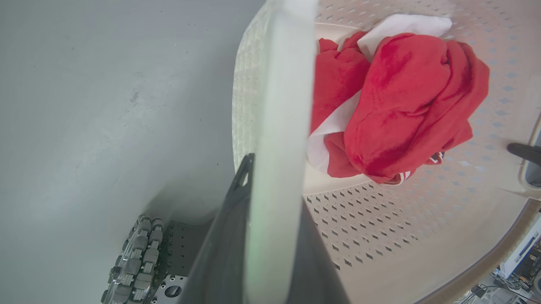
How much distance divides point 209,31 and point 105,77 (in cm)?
20.3

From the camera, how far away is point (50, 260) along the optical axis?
403 mm

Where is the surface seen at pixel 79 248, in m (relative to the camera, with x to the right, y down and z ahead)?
(-0.398, 0.218, 0.416)

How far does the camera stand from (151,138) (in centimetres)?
40.5

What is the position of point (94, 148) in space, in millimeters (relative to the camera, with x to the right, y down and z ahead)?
(-326, 7, 377)

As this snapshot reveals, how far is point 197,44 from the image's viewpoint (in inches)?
15.15

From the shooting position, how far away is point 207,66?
0.400 meters

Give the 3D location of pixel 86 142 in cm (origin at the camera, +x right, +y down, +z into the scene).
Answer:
(-33.4, -0.6, 37.0)

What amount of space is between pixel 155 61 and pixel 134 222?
33.5cm

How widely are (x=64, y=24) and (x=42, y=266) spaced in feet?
1.583

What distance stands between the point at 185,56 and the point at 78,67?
0.595 feet

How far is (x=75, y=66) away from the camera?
1.123ft

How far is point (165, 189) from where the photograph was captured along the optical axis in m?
0.443

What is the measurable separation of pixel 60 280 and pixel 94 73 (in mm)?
453

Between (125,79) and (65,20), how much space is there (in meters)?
0.127

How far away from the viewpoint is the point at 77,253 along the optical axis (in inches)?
16.39

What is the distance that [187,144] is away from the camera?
0.433 m

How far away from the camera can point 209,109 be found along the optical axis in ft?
1.390
